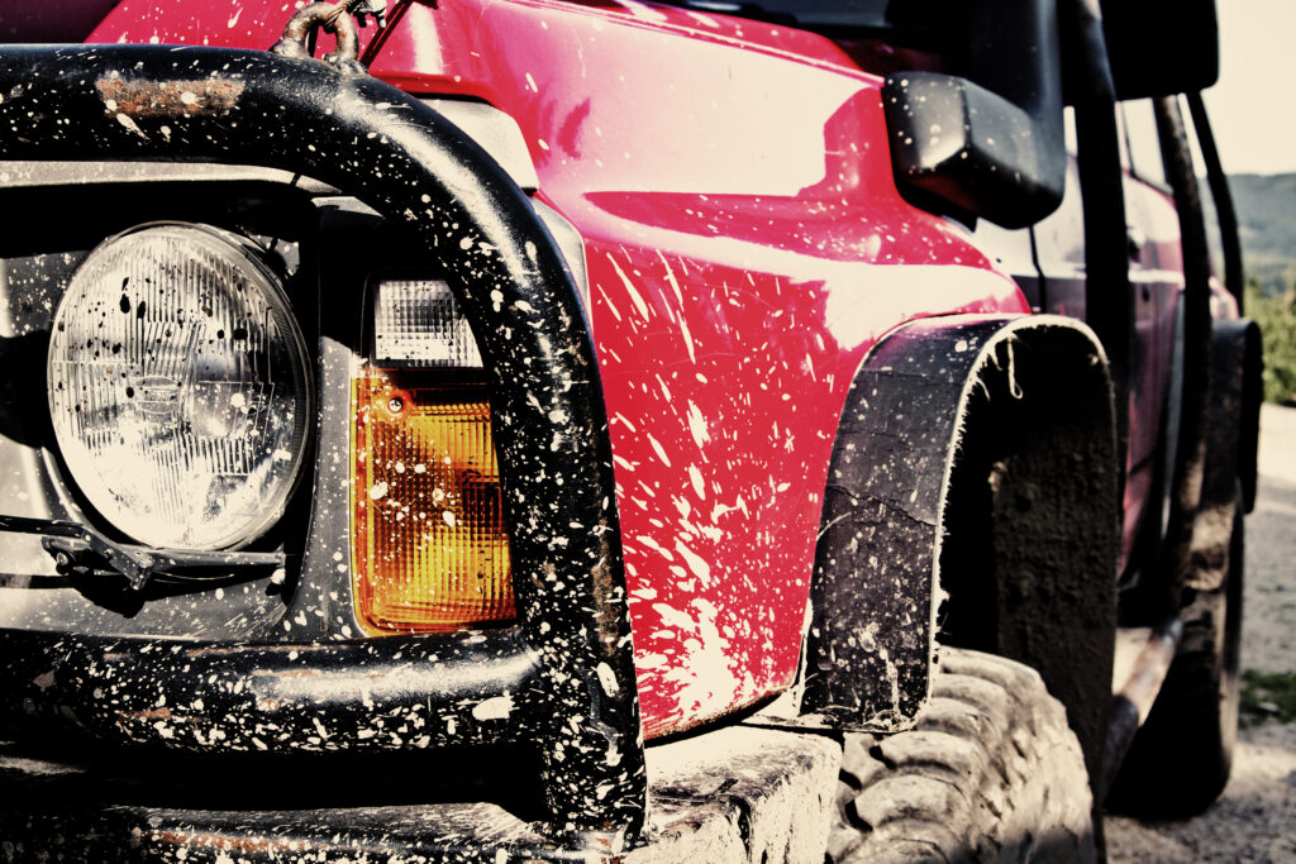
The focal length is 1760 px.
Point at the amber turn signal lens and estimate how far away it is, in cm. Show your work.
Pixel: (427, 509)
Opposite edges: (409, 372), (439, 631)
Apparent span = √((439 - 409)² + (631 - 372)²) = 261 px
Physical span ≈ 14.6 cm
Depth = focal length · physical span / apparent span = 1760 · 14.6 / 261 = 98.5 cm
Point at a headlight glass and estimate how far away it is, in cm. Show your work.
Pixel: (180, 386)
Opposite edges: (152, 225), (206, 547)
Apparent span = √((206 - 152)² + (547 - 225)²) = 326 px
Physical span ≈ 18.8 cm
Depth = focal length · physical span / apparent span = 1760 · 18.8 / 326 = 101.5 cm
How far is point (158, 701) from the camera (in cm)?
94.8
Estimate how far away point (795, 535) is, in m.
1.11
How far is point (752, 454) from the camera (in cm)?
107.7
